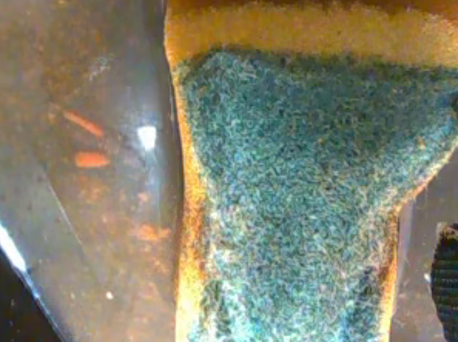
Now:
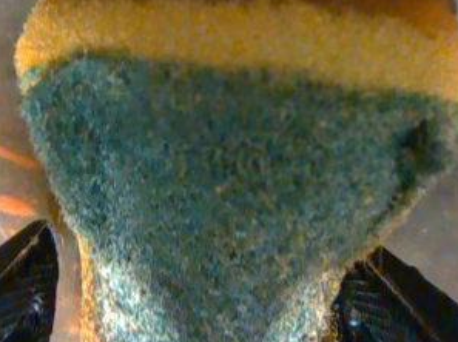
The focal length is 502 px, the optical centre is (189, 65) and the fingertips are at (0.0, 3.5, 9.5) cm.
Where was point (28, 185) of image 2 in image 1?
[99, 146]
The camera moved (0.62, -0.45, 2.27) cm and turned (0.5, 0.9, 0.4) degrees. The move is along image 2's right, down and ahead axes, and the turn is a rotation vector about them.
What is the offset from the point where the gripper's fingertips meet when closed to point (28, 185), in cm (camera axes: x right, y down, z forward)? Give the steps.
In image 1: (99, 146)
Lens distortion: small
Corrected for the turn = (99, 146) rotated by (-0.5, -0.9, -0.4) degrees = (91, 151)
Disparity in x = 91 - 28 = 63 px
Pixels from centre = 91 - 189 = -98 px
Depth = (focal length × move right - pixels from centre × move ahead) / disparity = (502 × 0.62 - (-98) × 2.27) / 63 = (311.24 - (-222.46)) / 63 = 533.7 / 63 = 8.5 cm
Right of the camera = (x - centre x) × depth / focal length = (28 - 189) × 8.5 / 502 = -2.7 cm
Down from the camera = (y - centre y) × depth / focal length = (185 - 65) × 8.5 / 502 = 2.0 cm
From the fingertips = (right, down, depth) - fingertips = (-2.7, 2.0, 8.5) - (0.0, 3.5, 9.5) = (-2.7, -1.5, -1.0) cm
Between the fingers? maybe
